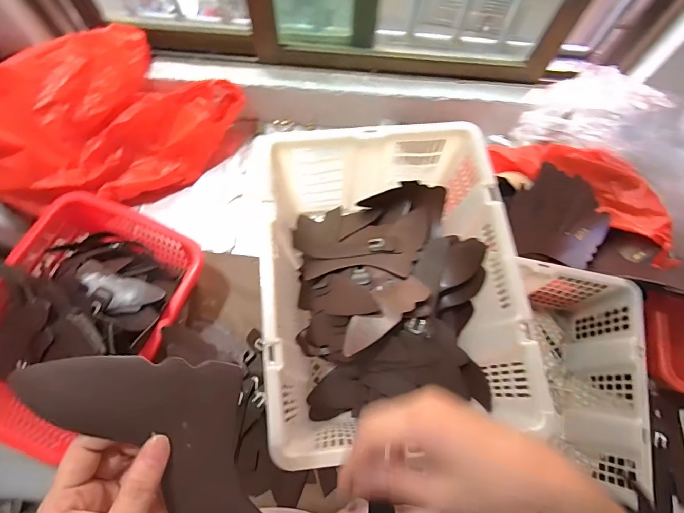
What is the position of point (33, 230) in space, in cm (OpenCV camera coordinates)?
(-54.5, -4.6, 67.3)

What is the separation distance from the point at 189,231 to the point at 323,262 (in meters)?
0.397

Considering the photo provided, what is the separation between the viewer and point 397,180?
60.2cm

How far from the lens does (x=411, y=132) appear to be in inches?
19.85

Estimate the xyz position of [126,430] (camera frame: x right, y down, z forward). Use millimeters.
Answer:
(-152, 123, 270)

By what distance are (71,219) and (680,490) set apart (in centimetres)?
116.1

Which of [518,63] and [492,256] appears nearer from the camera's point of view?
[492,256]

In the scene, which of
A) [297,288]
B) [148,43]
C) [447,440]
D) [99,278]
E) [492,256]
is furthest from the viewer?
[148,43]

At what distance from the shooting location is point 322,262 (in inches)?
22.32

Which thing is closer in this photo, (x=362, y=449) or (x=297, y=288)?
(x=362, y=449)

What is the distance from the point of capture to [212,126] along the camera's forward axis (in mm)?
812

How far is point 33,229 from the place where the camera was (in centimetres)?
67.4

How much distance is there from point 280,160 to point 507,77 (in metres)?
0.598

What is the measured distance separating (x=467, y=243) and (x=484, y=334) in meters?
0.123

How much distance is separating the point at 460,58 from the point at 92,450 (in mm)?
874

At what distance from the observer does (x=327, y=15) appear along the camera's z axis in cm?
76.7

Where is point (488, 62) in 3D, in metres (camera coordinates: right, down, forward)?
(0.308, -0.409, 0.802)

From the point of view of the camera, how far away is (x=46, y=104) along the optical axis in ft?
2.240

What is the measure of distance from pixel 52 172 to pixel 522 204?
2.874 feet

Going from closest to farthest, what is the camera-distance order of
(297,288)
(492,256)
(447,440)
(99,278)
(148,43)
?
1. (447,440)
2. (492,256)
3. (297,288)
4. (99,278)
5. (148,43)

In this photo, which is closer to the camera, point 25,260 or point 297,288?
point 297,288

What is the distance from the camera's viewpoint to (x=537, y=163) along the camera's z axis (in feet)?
2.394

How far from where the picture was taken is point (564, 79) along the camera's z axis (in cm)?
76.7
